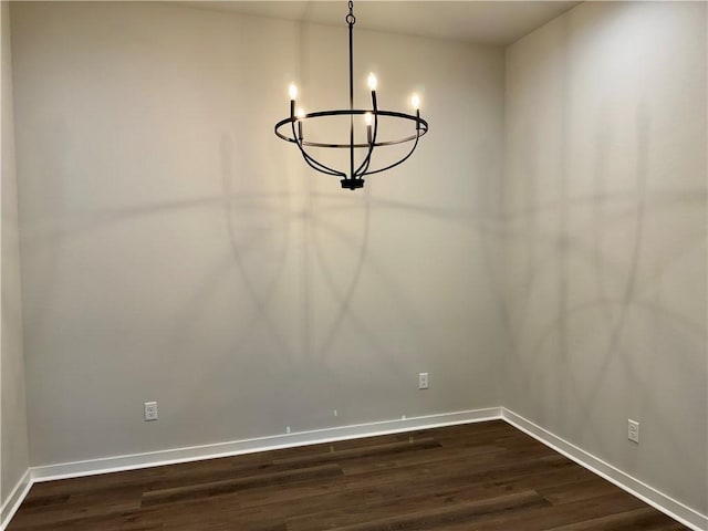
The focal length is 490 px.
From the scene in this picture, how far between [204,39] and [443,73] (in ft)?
5.68

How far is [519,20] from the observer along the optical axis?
335 centimetres

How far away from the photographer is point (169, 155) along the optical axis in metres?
3.12

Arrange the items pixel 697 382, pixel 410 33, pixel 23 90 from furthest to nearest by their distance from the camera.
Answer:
pixel 410 33
pixel 23 90
pixel 697 382

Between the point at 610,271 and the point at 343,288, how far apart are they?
1725mm

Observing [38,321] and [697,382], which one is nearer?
[697,382]

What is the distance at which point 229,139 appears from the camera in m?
3.23

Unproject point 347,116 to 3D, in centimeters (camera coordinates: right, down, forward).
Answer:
(-4, -107, 350)

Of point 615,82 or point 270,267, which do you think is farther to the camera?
point 270,267

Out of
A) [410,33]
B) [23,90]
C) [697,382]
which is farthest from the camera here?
[410,33]

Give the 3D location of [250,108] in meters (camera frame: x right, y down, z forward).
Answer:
(-0.69, -1.05, 3.27)

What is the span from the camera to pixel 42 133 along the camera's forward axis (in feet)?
9.53

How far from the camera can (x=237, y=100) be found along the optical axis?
324 cm

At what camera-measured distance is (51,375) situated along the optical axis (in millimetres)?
2982

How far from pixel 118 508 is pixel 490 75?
386 cm

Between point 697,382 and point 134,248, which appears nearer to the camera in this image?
point 697,382

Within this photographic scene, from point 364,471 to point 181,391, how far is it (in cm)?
130

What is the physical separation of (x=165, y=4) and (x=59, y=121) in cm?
98

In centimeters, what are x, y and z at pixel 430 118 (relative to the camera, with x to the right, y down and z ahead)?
(58, -111, 368)

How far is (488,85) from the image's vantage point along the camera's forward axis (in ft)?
12.5

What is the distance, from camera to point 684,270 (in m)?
2.46

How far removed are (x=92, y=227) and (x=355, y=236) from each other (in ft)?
5.61

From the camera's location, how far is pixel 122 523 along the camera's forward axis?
8.34ft
